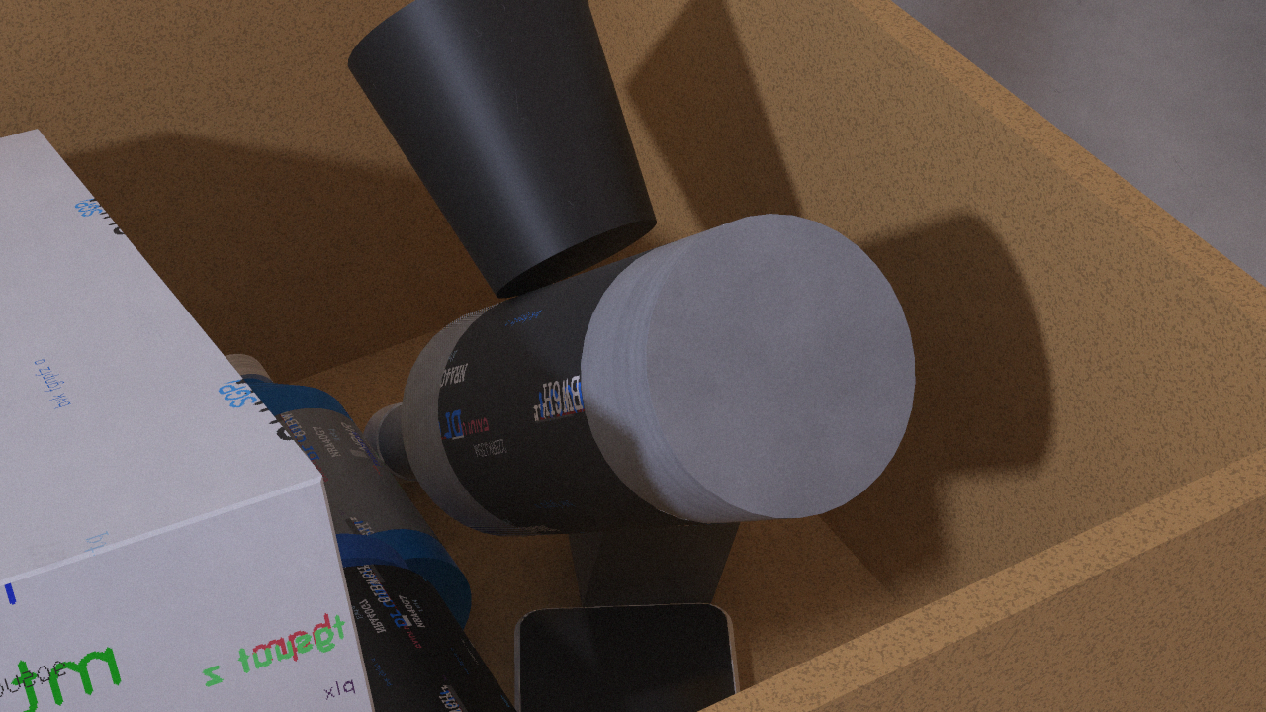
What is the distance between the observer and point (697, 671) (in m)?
0.710

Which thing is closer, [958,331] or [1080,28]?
[958,331]

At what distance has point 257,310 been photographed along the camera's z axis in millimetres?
805

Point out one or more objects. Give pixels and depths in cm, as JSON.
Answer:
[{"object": "cup", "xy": [510, 132], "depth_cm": 60.2}]

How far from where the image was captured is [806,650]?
0.728 metres

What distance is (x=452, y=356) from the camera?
64.0 cm

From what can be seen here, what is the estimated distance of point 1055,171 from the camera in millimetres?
576

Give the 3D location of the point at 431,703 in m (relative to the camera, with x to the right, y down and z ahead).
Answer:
(-0.057, 0.098, 0.591)

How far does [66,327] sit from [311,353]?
32.2 centimetres

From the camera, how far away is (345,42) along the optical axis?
0.755m

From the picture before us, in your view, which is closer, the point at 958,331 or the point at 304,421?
the point at 958,331

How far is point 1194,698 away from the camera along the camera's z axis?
1.701 ft

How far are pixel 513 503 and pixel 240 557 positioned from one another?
8.24 inches

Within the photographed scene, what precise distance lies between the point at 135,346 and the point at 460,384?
0.482ft

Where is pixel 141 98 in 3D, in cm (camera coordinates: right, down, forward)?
(-17.0, -8.9, 72.5)

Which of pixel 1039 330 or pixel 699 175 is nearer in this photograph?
pixel 1039 330

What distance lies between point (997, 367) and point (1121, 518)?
168 mm

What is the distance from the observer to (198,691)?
420 mm
